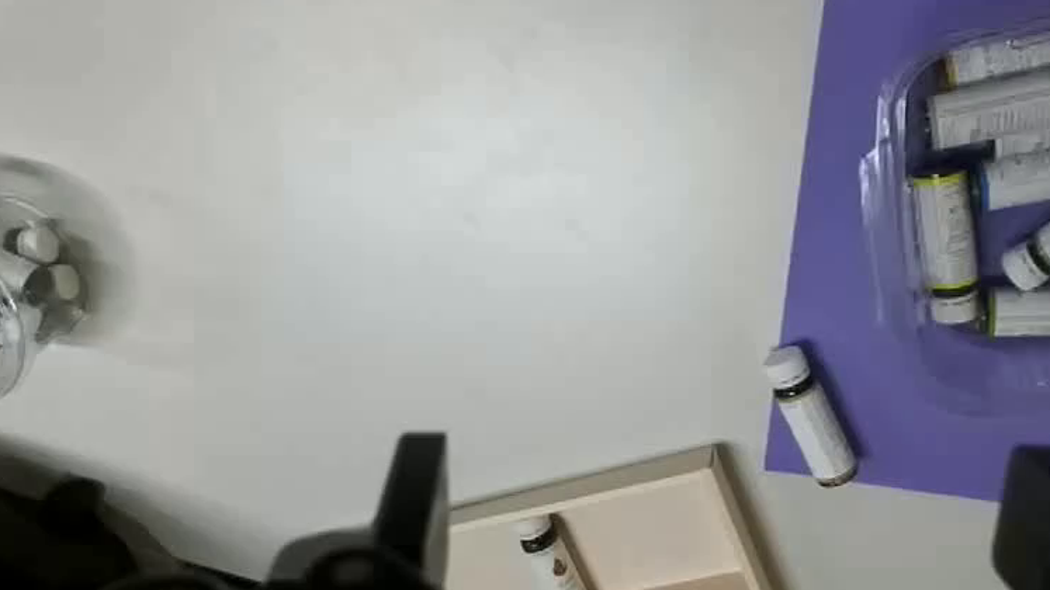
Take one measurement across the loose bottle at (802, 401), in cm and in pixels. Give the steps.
Real size ≈ 8.5 cm
Endpoints: (776, 347), (843, 484)
Size in the image = √((843 - 776)² + (484 - 347)²) = 153 px
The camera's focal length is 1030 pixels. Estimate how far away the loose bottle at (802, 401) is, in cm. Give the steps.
Depth = focal length × real size / size in the image = 1030 × 8.5 / 153 = 57.2 cm
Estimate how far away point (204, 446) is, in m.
0.678
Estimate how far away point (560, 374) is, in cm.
59.4
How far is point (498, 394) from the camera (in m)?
0.609
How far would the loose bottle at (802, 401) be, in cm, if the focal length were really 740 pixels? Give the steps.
Depth = focal length × real size / size in the image = 740 × 8.5 / 153 = 41.1 cm
